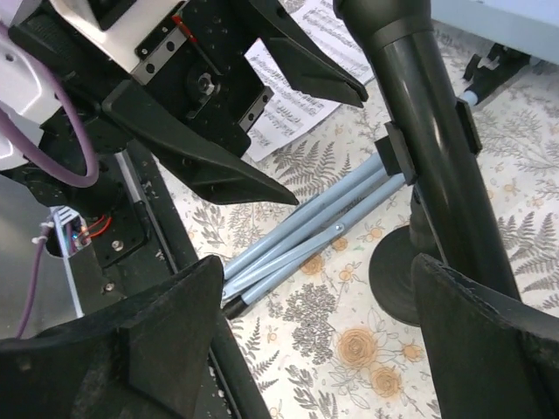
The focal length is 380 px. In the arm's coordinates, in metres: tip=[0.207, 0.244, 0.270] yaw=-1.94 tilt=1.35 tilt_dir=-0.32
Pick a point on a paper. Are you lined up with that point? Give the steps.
Paper: at (295, 111)
Spot straight below the gripper: (378, 348)
Gap right in the picture ≈ -0.091 m
Gap up in the picture ≈ 0.321 m
Picture right, in the arm's axes = (cos(yaw), sin(yaw)) = (cos(-1.94), sin(-1.94)) = (-0.361, -0.933)
Picture up, in the arm's axes = (-sin(yaw), cos(yaw)) = (0.933, -0.361)
Move = gap right · picture right + gap up · picture up = -0.091 · (-0.361, -0.933) + 0.321 · (0.933, -0.361) = (0.332, -0.031) m
New position = tip + move = (0.207, 0.244) + (0.332, -0.031) = (0.539, 0.213) m
Length of the move = √(0.332² + (-0.031)²) = 0.333 m
Lined up (within 0.02 m)? 0.333 ≥ 0.02, so no
